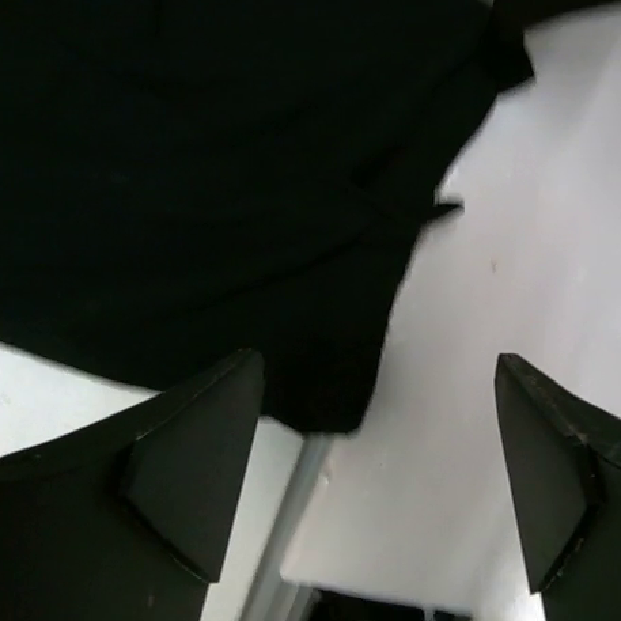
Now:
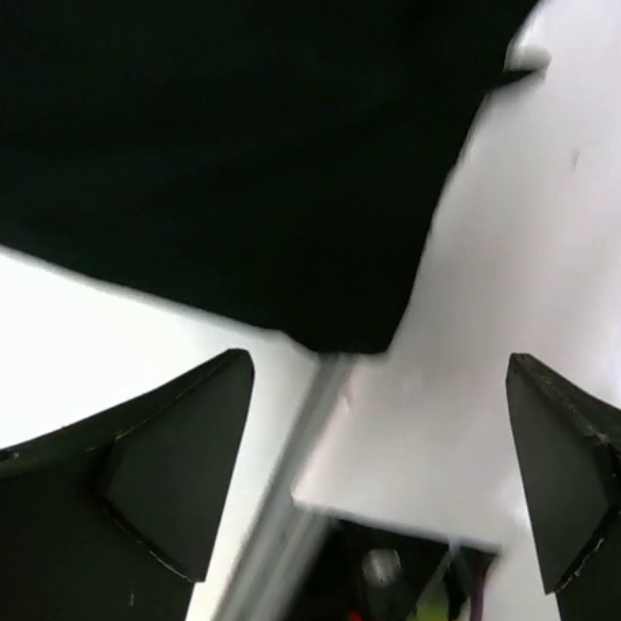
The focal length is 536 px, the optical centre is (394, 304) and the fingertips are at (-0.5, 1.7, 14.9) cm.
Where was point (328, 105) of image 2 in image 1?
[304, 238]
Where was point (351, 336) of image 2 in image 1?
[329, 416]
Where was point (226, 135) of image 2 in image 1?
[224, 263]
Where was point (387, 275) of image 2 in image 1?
[356, 364]
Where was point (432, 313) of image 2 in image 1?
[394, 397]
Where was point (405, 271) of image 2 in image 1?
[371, 357]
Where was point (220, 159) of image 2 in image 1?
[219, 281]
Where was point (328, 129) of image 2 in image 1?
[304, 255]
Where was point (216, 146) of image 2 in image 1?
[216, 271]
